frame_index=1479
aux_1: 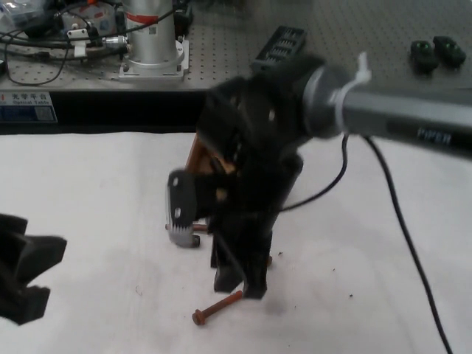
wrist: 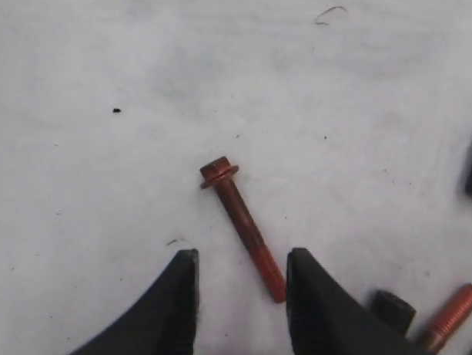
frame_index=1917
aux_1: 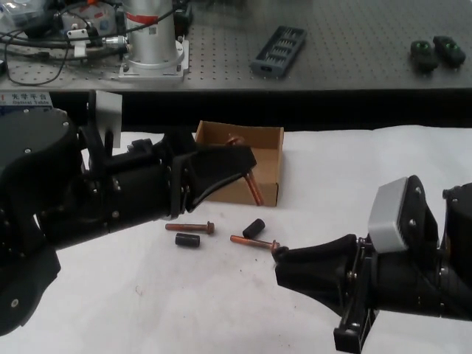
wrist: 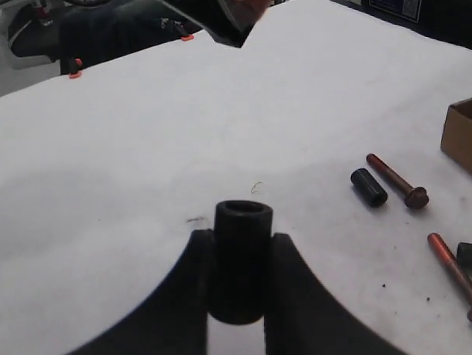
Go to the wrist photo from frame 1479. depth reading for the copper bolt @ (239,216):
0.187 m
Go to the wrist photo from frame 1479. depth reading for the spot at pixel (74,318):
0.206 m
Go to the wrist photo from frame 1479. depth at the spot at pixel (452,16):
0.182 m
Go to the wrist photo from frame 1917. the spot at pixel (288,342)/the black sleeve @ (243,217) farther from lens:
The black sleeve @ (243,217)
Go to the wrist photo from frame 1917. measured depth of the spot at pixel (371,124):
0.412 m
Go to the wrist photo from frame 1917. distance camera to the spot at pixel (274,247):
0.106 m
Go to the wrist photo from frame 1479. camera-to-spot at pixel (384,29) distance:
0.184 m
